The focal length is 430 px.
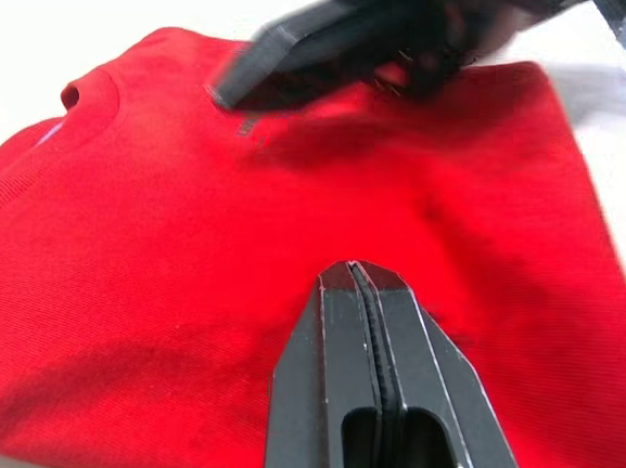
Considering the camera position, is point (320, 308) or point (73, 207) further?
point (73, 207)

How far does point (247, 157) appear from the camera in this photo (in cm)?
13.5

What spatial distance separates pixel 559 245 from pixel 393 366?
0.06 m

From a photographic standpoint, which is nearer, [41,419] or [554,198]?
[41,419]

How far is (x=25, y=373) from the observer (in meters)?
0.09

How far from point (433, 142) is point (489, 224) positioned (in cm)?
4.3

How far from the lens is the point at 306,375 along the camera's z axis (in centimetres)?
6.1

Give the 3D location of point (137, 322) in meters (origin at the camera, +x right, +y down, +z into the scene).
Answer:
(-0.039, 0.019, 0.092)

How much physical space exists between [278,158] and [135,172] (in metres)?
0.04

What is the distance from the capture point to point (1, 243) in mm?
109

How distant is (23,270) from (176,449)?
0.201 feet

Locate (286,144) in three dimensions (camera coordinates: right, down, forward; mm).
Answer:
(-9, -29, 140)

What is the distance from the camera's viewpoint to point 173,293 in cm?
9.8

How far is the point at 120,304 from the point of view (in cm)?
9.5

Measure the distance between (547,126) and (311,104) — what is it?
8.0 centimetres

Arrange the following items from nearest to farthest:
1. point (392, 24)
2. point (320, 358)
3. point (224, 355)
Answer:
point (320, 358) < point (224, 355) < point (392, 24)

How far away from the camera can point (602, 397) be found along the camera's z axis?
7.7cm

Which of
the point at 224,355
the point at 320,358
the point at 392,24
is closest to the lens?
the point at 320,358

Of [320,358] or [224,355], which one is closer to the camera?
[320,358]

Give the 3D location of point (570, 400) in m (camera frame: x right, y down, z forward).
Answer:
(0.048, 0.031, 0.079)

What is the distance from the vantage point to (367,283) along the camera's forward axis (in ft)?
0.26

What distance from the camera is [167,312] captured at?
0.09m
